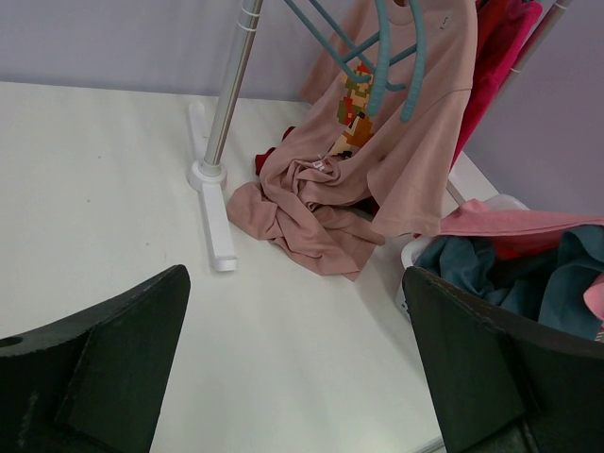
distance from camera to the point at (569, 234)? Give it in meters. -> Roughly 0.400 m from the viewpoint.
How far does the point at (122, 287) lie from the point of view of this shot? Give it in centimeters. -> About 44.5 cm from the camera.
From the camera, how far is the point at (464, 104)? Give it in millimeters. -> I'd estimate 373 mm.
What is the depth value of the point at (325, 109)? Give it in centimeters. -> The depth is 62.1 cm.
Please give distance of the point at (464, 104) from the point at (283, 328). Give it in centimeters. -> That's roughly 33.6 cm.
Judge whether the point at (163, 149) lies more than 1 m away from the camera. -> Nope.
